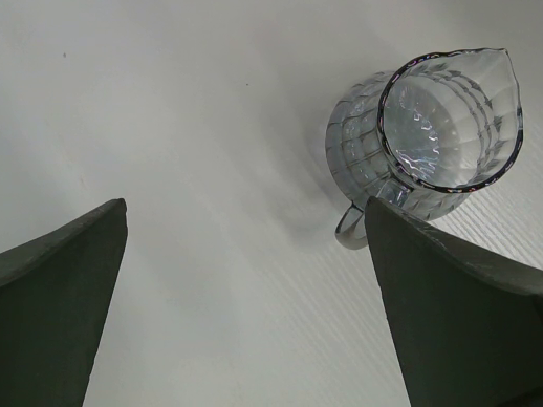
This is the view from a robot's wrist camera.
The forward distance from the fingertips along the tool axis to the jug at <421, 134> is 12.6 cm.
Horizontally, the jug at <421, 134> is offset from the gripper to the right.
